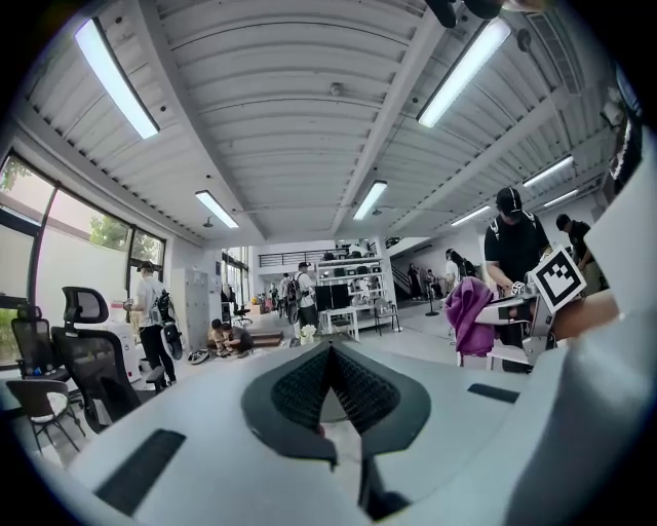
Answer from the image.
Identify the one closer to the camera: the point at (x=423, y=276) or the point at (x=403, y=309).
Answer:
The point at (x=403, y=309) is closest.
what depth is the point at (x=294, y=151) at
(in m)
Answer:
About 1.7 m from the camera.
As seen in the photo, which lies farther from the camera: the point at (x=344, y=119) or the point at (x=439, y=329)?
Answer:
The point at (x=439, y=329) is the farther one.
